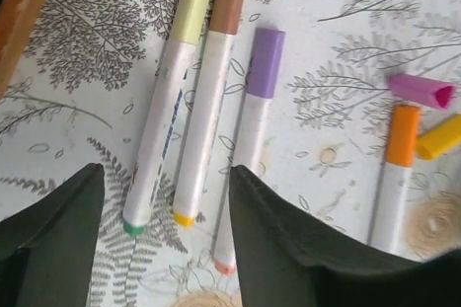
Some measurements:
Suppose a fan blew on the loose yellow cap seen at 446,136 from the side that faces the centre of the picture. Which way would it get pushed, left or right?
Right.
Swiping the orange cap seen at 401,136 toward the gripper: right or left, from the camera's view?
Left.
